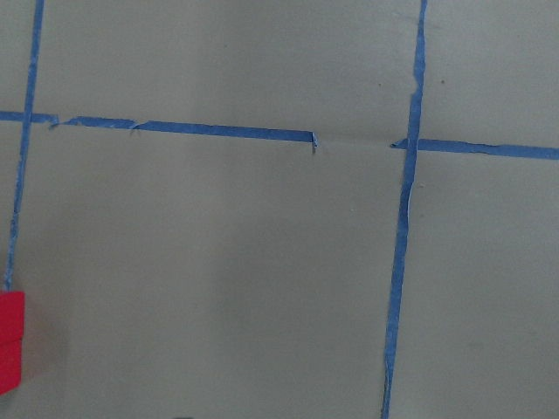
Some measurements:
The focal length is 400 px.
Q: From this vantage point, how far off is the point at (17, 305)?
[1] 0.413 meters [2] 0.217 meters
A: [1]
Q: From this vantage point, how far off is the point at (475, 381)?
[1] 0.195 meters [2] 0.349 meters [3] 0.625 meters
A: [2]
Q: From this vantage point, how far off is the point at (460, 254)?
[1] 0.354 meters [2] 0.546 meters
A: [1]
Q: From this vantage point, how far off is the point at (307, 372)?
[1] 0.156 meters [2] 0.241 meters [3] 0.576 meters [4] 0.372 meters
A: [4]
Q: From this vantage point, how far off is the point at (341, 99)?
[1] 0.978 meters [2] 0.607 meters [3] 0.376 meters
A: [3]
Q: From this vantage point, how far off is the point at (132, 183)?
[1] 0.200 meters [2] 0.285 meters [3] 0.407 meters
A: [3]
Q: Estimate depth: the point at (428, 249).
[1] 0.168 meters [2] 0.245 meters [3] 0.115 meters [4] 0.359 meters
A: [4]
